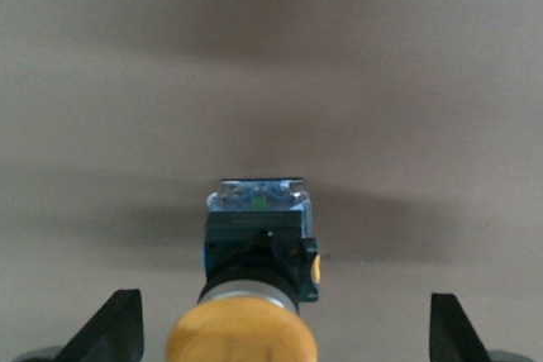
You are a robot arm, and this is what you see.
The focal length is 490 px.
Would you say the yellow button at (242, 360) is less than 0.088 m from the gripper's fingertips?
[A] No
[B] Yes

[B]

